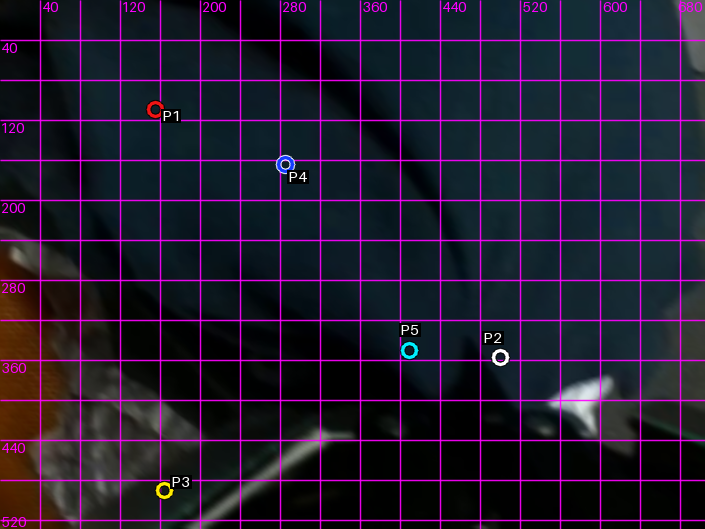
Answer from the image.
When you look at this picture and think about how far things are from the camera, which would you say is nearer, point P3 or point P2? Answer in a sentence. Comparing how far point P3 and point P2 are from the camera, the nearer is point P3.
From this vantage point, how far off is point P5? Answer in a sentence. The estimated depth of point P5 from the camera is 13.6 cm.
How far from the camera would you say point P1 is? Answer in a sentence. Point P1 is at a depth of 13.4 cm.
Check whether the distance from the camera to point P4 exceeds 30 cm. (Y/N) N.
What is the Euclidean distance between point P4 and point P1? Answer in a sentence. A string stretched from point P4 to point P1 would measure 2.3 cm.
